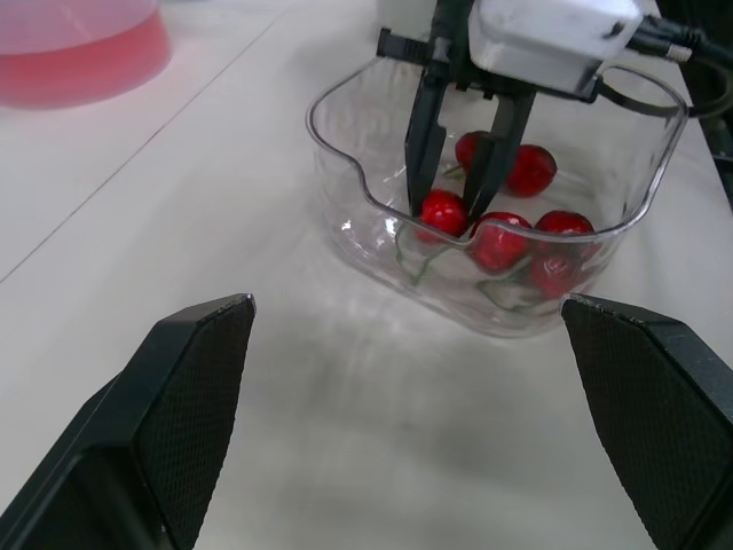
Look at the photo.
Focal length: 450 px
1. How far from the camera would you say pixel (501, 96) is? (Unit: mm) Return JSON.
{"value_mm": 211}
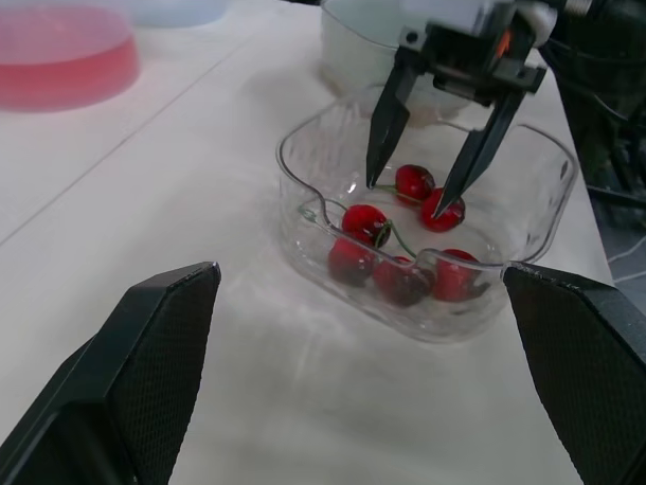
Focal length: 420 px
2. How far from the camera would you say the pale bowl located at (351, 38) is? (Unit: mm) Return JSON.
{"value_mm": 384}
